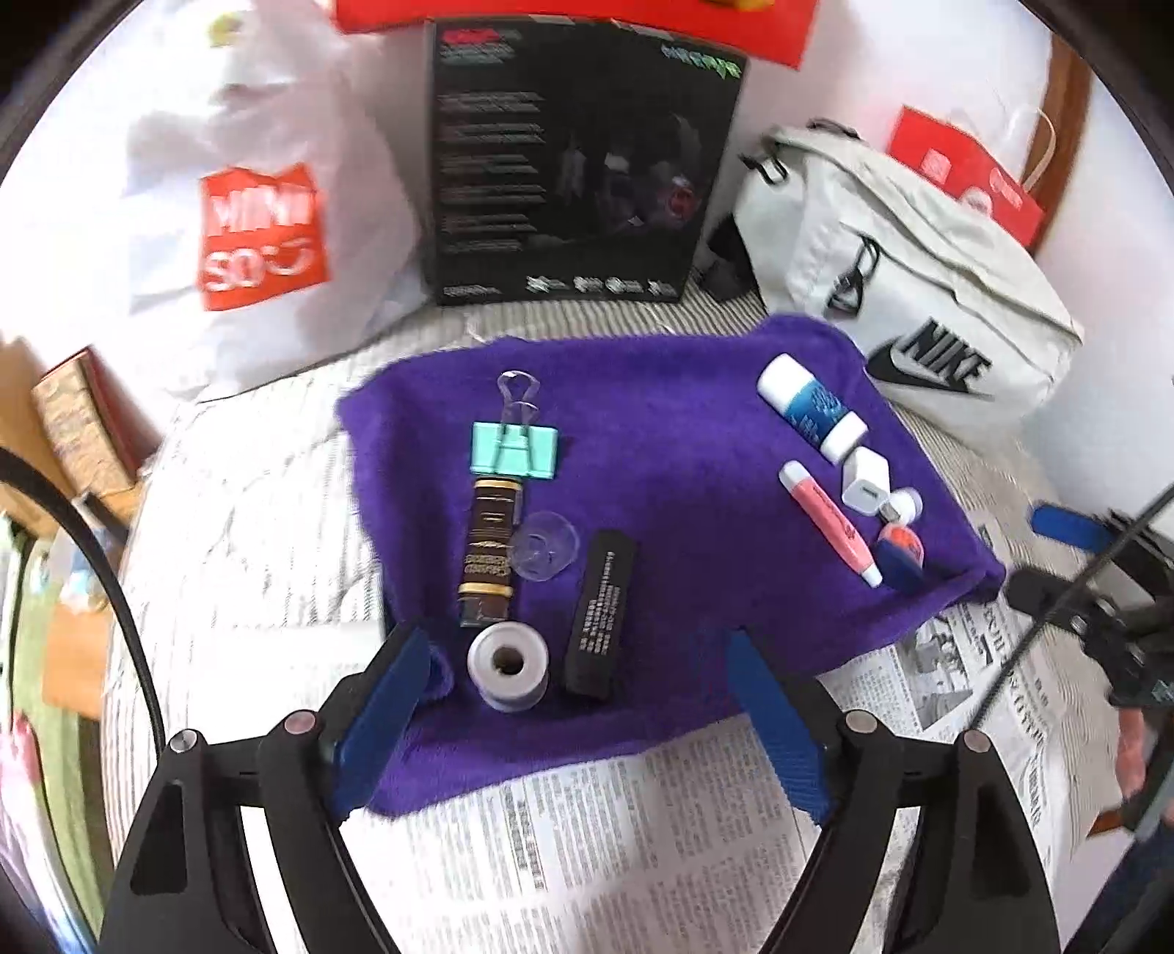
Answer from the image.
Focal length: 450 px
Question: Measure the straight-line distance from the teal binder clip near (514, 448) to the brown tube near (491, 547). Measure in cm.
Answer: approx. 5.6 centimeters

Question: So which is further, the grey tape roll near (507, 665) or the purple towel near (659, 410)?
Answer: the purple towel

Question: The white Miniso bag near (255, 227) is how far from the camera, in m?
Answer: approx. 0.157 meters

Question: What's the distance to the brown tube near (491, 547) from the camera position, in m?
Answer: approx. 0.200 meters

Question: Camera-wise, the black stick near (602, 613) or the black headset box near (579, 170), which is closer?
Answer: the black stick

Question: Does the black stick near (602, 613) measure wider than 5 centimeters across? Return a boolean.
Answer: false

